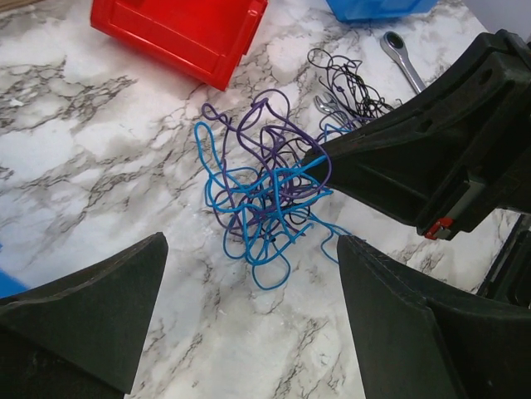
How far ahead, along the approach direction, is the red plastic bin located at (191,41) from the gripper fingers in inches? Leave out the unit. 7.5
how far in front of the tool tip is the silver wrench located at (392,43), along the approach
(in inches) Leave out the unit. 13.7
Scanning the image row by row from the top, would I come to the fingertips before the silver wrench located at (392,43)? no
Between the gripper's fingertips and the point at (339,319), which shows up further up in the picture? the gripper's fingertips
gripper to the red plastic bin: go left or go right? left
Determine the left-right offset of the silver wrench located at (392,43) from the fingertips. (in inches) right 6.6
